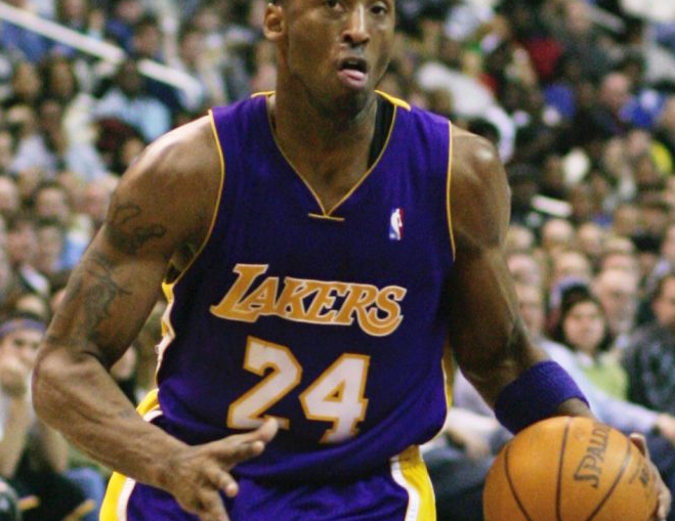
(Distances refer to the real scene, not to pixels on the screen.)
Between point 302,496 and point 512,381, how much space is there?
2.54ft

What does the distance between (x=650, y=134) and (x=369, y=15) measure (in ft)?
67.4

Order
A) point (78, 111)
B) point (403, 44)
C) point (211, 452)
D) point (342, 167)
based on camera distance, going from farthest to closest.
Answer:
point (403, 44)
point (78, 111)
point (342, 167)
point (211, 452)

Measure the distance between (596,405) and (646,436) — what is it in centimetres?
30

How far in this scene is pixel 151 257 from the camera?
635cm

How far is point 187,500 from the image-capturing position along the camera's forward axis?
18.6 ft

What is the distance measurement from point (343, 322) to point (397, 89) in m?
16.5

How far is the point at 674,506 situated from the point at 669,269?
5.88ft

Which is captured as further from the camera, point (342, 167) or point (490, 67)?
point (490, 67)

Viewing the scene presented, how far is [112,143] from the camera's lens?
20413 millimetres

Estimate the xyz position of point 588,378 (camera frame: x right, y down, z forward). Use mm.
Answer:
(1187, 557, 15781)

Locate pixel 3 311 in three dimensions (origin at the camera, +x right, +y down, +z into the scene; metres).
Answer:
(-1.33, 0.20, 13.33)

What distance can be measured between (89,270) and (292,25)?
0.63 meters

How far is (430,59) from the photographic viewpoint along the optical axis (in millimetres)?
26160

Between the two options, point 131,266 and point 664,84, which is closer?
point 131,266

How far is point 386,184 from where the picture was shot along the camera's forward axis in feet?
21.8

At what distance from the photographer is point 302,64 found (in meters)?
6.49

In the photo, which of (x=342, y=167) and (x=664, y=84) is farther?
(x=664, y=84)

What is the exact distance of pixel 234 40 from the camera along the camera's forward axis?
24.1 metres

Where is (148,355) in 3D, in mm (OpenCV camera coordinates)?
(-752, 378, 13265)

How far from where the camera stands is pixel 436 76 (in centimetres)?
2574

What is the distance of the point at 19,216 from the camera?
1638cm

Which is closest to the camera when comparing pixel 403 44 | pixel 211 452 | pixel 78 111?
pixel 211 452
